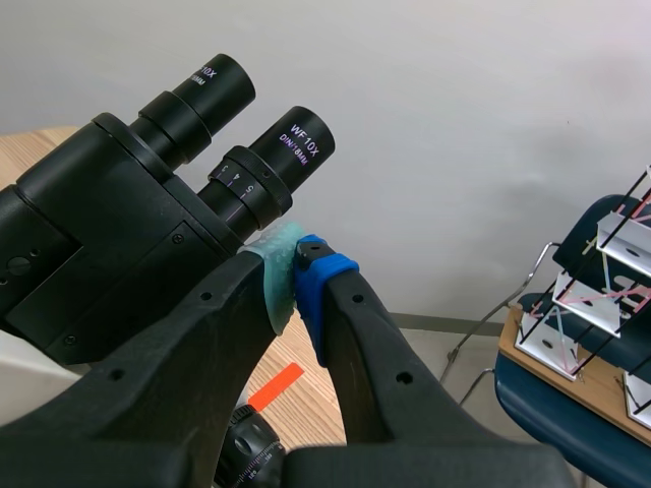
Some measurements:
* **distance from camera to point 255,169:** 6 inches
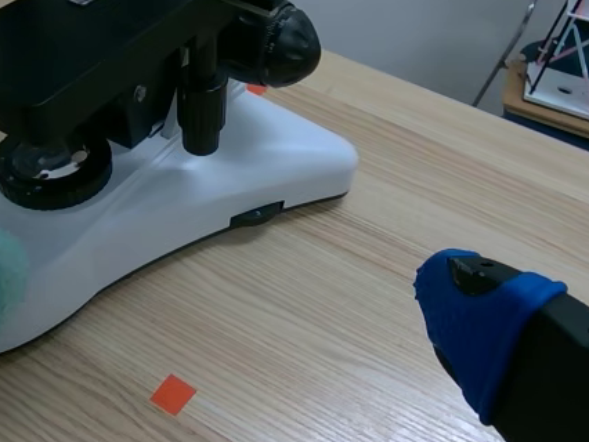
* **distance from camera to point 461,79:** 60 inches
